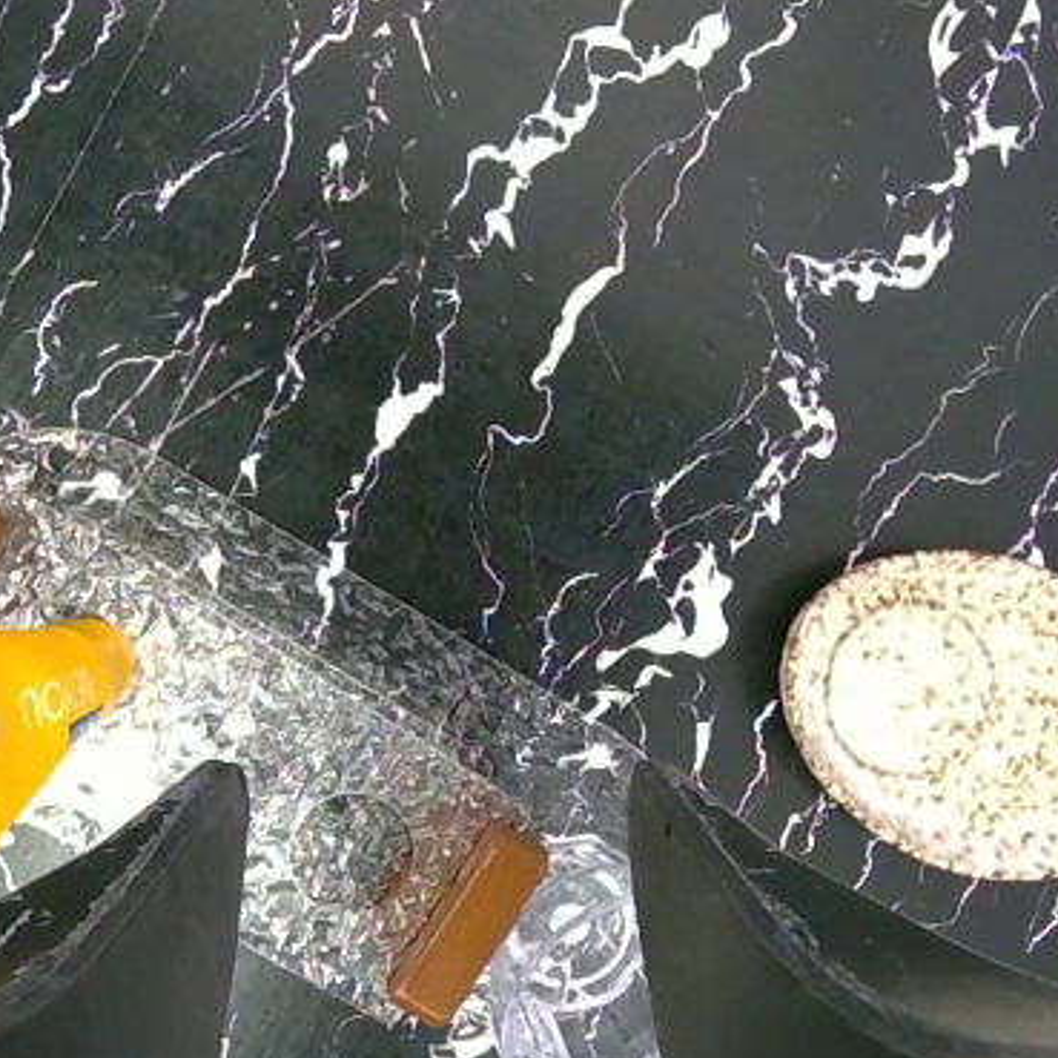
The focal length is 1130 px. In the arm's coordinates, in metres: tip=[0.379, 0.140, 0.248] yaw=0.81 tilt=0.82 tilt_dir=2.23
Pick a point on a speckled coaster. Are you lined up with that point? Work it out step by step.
Speckled coaster: at (976, 706)
Going straight down, the gripper lands at: (356, 681)
Error right in the picture ≈ 0.234 m
Error up in the picture ≈ -0.021 m
Picture right, in the arm's axes = (cos(yaw), sin(yaw)) = (cos(0.81), sin(0.81)) = (0.689, 0.724)
Picture up, in the arm's axes = (-sin(yaw), cos(yaw)) = (-0.724, 0.689)
Move = error right × picture right + error up × picture up = 0.234 × (0.689, 0.724) + (-0.021) × (-0.724, 0.689) = (0.176, 0.155) m
Target = tip + move = (0.379, 0.140) + (0.176, 0.155) = (0.555, 0.295) m
Length of the move = √(0.176² + 0.155²) = 0.235 m
Lined up (within 0.02 m)? 0.235 ≥ 0.02, so no
